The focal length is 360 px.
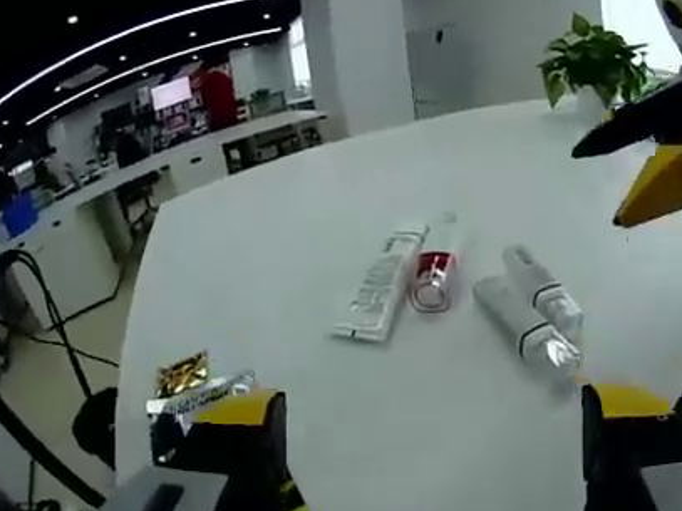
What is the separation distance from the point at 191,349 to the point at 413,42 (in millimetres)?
4019

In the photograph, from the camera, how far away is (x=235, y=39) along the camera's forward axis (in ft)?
17.83

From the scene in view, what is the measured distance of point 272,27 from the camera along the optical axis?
18.073 feet

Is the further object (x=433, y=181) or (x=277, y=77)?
(x=277, y=77)

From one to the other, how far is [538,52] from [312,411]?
303.5cm

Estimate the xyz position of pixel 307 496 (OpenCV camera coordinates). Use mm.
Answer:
(-32, 157, 194)

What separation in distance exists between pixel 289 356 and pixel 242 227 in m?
0.38

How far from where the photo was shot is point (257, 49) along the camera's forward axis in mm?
5655

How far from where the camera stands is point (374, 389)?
262mm

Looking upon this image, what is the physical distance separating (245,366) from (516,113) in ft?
4.27

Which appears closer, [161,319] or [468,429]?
[468,429]

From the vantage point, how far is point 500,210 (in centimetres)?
47.2

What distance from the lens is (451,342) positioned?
0.930 ft

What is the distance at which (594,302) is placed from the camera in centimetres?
26.3

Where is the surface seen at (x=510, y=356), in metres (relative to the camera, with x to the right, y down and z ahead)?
(0.130, 0.082, 0.250)

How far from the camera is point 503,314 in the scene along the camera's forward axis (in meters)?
0.26

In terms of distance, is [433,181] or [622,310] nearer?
[622,310]

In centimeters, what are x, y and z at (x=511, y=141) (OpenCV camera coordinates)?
(42.9, -29.4, 79.7)

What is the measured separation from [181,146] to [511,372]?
10.563 ft

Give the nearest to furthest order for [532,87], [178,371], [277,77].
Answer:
[178,371], [532,87], [277,77]

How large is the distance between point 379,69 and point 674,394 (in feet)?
9.91

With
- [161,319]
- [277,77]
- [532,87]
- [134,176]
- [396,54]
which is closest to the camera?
[161,319]

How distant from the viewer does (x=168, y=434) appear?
0.26 metres
